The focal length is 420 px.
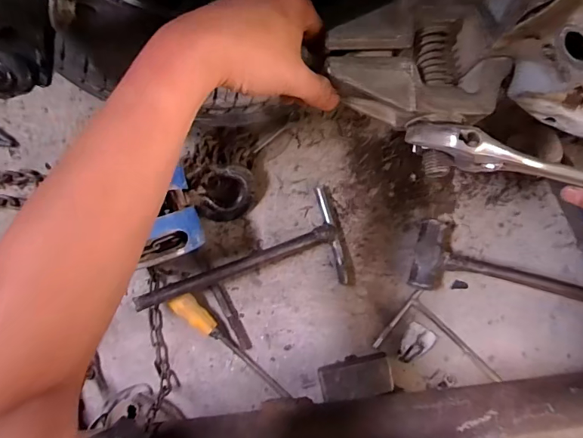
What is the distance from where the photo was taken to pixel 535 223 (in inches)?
28.67

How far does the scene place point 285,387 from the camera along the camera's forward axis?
25.85 inches

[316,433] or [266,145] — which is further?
[266,145]

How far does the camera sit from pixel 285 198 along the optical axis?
2.216 ft

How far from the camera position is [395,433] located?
48.8 cm

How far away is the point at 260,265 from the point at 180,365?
192mm

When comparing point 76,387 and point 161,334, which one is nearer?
point 76,387

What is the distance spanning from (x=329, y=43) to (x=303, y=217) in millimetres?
384

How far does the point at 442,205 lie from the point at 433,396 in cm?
30.8

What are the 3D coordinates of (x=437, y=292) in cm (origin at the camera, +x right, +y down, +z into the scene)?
(24.0, 12.1, 69.1)

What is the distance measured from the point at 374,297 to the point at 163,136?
511mm

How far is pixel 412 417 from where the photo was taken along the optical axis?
490 mm

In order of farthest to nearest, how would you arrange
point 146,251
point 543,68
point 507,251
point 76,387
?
point 507,251, point 146,251, point 543,68, point 76,387

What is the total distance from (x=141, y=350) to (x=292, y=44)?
52.3cm

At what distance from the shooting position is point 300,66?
0.935 feet

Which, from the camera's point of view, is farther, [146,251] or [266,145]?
[266,145]

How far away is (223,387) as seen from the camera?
0.643m

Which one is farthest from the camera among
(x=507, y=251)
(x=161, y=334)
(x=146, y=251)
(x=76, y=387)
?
(x=507, y=251)

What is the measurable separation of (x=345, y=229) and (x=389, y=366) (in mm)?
224

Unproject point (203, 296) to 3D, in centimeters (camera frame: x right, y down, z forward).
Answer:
(-13.7, 12.1, 65.6)

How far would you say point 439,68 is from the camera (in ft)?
1.086

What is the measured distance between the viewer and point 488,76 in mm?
317

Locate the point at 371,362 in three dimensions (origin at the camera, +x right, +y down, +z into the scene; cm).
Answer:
(12.3, 22.3, 65.3)
